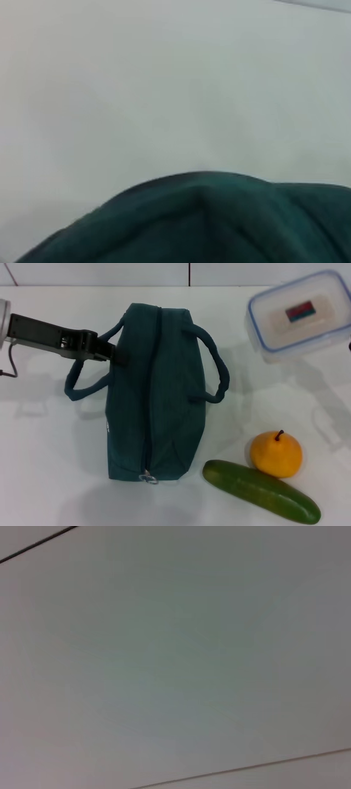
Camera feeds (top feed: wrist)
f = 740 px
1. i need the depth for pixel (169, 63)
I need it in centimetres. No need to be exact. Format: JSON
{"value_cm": 52}
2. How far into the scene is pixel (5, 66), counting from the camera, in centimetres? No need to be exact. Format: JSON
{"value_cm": 41}
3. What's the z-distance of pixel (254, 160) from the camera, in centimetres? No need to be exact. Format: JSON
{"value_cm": 53}
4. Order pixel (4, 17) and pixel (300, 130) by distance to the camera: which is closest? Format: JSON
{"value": "pixel (4, 17)"}
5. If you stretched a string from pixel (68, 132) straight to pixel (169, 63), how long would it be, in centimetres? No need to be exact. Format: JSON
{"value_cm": 13}
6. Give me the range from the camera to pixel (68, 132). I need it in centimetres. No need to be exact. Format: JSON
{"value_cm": 41}
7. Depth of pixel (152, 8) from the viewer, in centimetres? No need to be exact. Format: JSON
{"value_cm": 54}
